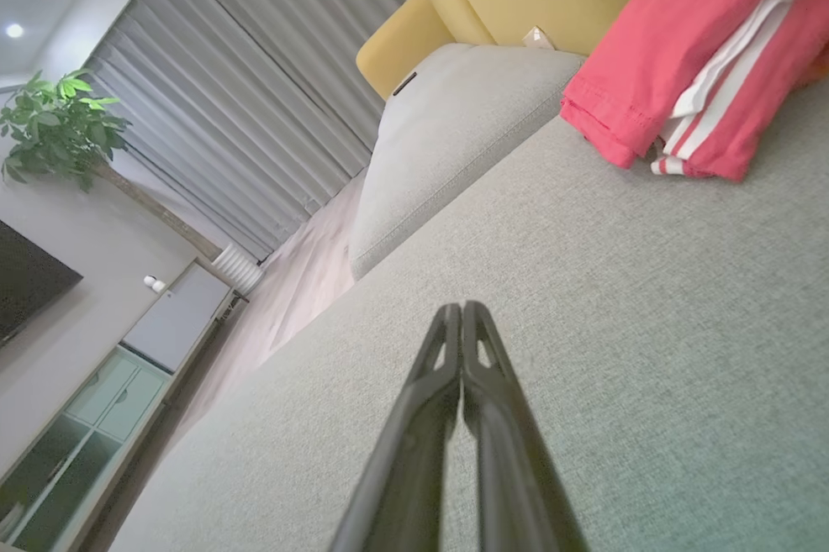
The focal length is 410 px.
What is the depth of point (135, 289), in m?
2.804
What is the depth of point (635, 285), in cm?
19.9
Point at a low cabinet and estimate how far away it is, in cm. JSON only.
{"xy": [105, 402], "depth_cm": 194.0}
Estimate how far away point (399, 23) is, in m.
2.558
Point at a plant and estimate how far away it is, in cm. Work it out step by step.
Pixel: (58, 124)
Endpoints: (17, 180), (94, 93)
Apparent size = sqrt((94 - 17)^2 + (180 - 93)^2) = 116 px
Real size: about 77.0 cm
Distance = focal length * real size / apparent size = 410 * 77.0 / 116 = 272.2 cm
